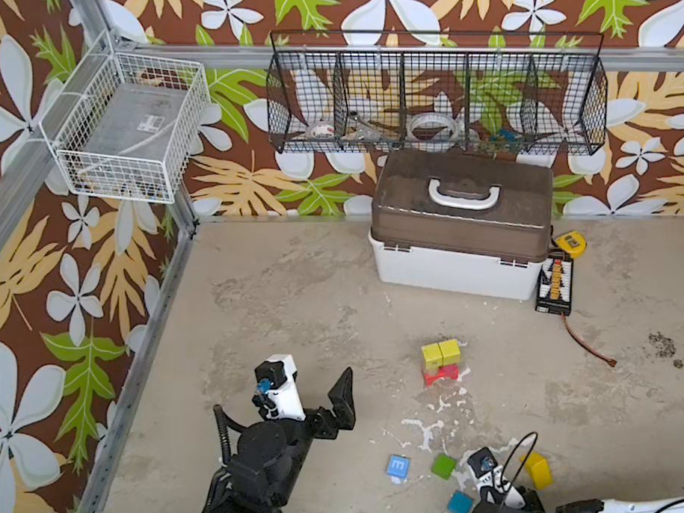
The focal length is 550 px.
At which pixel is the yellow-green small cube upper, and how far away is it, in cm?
(450, 351), 91.9 cm
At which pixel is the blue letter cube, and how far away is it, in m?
(398, 464), 0.869 m
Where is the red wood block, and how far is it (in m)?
(444, 371), 0.949 m
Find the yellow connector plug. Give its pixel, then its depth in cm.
(572, 242), 116.0 cm
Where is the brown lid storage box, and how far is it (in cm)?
(472, 224), 93.5 cm
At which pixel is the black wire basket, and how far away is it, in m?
(341, 90), 0.983 m
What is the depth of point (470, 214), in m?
0.934
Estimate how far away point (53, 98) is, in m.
0.801
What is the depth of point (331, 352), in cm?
101.6
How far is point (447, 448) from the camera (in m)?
0.902
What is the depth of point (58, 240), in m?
0.832
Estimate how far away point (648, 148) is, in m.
1.127
